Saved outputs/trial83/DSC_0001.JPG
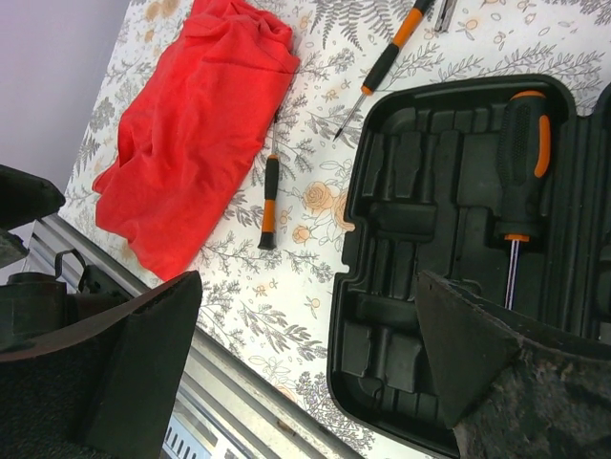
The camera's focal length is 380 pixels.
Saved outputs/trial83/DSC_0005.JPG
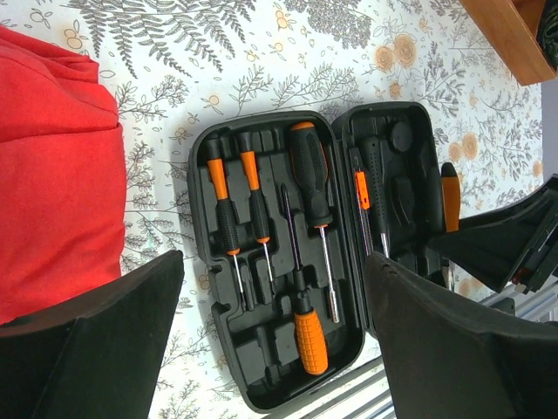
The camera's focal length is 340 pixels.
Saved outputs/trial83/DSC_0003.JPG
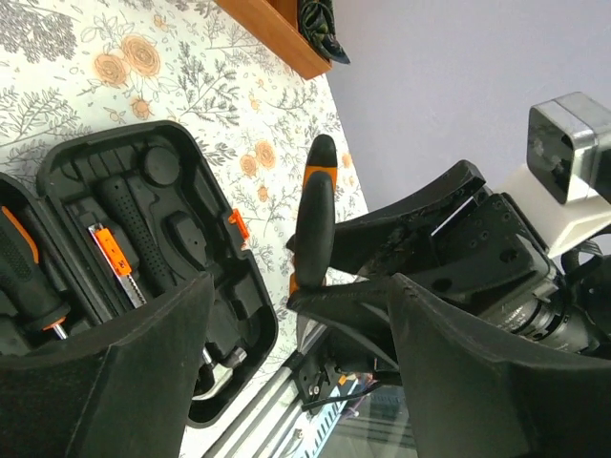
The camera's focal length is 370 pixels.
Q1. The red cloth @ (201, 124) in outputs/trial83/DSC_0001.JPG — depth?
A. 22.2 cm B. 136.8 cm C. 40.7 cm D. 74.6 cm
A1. C.

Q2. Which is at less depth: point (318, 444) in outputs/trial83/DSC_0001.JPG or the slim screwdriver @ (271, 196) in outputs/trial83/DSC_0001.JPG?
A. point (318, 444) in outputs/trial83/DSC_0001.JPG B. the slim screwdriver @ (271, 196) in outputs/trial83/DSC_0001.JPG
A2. A.

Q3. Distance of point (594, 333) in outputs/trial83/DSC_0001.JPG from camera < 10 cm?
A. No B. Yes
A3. A.

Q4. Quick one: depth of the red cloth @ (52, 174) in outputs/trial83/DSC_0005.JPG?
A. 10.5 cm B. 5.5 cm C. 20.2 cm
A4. C.

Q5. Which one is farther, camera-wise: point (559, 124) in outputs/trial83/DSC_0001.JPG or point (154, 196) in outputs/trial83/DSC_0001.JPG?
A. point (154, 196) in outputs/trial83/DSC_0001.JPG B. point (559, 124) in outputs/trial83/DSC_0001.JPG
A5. A.

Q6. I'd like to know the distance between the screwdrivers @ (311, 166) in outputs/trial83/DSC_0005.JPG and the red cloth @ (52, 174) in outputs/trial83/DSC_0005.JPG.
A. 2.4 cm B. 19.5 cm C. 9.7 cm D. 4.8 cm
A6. B.

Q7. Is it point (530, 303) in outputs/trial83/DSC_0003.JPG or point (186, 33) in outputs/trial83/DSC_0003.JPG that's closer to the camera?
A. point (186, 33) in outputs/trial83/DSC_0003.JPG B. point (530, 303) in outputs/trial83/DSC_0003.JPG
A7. B.

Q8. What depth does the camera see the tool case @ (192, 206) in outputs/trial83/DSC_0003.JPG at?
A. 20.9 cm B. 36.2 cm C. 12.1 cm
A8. B.

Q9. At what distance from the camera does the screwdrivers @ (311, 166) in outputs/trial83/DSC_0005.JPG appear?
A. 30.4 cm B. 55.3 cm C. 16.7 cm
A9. A.

